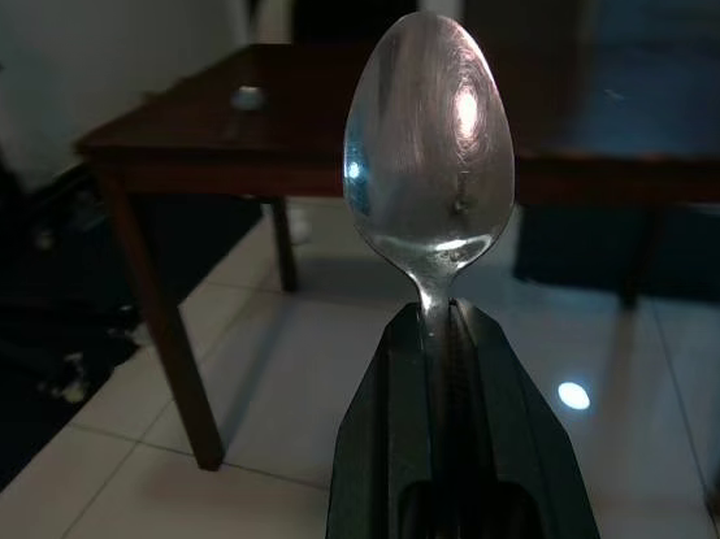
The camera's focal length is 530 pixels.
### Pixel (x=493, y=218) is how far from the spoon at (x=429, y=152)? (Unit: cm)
Estimated: 2.1 centimeters.

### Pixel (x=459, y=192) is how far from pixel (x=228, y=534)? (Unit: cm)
Estimated: 93.4 centimeters.

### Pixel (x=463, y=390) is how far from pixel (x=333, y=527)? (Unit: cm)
Estimated: 2.9 centimeters.

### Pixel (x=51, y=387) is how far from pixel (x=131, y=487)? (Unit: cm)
Estimated: 29.9 centimeters.

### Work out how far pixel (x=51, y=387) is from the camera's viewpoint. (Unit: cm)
About 111.4 centimeters.

